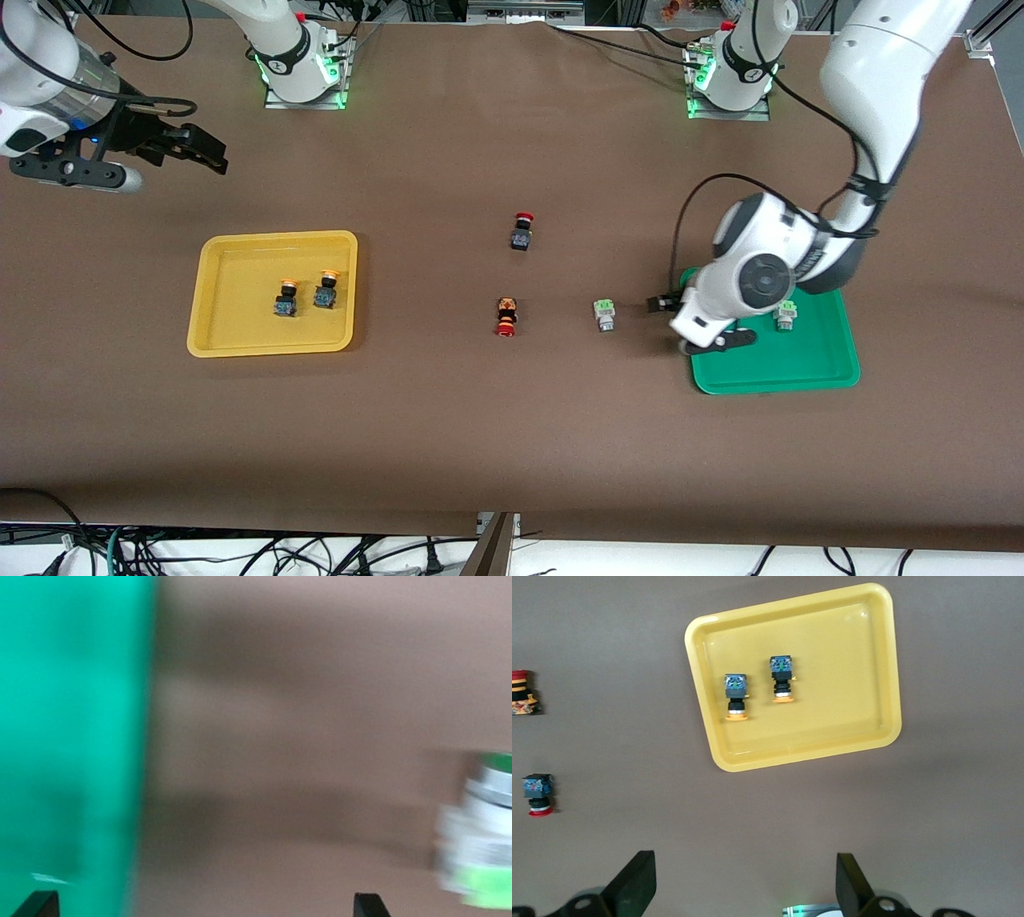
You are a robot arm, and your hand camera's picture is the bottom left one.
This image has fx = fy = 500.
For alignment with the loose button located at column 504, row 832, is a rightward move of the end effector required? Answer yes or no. Yes
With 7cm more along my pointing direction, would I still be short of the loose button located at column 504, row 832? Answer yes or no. No
